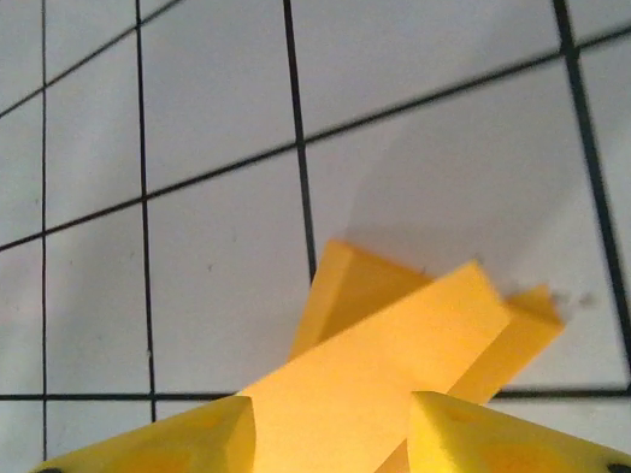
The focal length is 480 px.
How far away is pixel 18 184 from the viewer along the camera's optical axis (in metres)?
0.325

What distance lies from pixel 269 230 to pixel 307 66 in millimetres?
69

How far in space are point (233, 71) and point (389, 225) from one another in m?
0.110

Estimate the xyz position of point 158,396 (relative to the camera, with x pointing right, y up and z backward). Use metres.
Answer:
(-0.075, -0.077, -0.227)

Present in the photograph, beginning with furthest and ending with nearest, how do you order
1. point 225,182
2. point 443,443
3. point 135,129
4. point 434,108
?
point 135,129
point 225,182
point 434,108
point 443,443

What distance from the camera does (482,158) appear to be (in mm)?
154

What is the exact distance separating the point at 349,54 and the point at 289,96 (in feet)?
0.101

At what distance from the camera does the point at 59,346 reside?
0.278 m

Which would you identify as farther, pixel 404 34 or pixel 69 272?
pixel 69 272

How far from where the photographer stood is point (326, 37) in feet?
0.635

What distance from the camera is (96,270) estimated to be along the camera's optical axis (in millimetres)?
265

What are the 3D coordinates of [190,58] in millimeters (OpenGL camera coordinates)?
(-62, 89, -239)

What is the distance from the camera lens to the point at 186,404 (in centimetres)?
21.6

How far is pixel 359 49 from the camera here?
184mm

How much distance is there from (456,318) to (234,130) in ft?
0.444

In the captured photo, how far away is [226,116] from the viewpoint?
0.723 ft

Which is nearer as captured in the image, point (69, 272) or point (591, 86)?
point (591, 86)

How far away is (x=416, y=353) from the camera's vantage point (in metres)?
0.134

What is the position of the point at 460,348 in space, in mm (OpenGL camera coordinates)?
(39, -30, -128)

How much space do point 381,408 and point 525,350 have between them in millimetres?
46

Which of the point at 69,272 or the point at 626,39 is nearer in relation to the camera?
the point at 626,39

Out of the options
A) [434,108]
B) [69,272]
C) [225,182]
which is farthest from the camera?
[69,272]

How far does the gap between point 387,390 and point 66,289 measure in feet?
0.718
